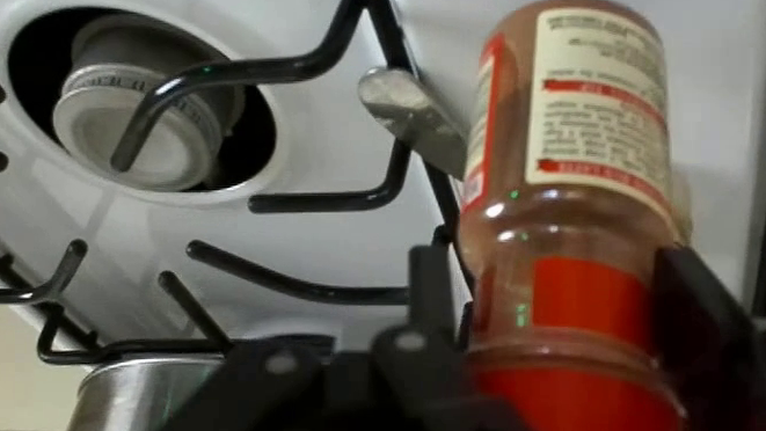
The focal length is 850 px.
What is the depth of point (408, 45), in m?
0.242
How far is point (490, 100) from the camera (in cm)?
18.6
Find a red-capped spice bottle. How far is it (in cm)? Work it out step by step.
Pixel: (568, 224)
Edges: (460, 244), (678, 240)
Span in pixels = √((678 − 460)² + (244 − 240)²) = 218 px
Real span ≈ 4.2 cm
Distance from the camera = focal length × real span ÷ span in pixels = 850 × 4.2 ÷ 218 = 16.4 cm
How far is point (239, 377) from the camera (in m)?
0.115
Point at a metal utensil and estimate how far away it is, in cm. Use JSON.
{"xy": [399, 102], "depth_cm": 25.5}
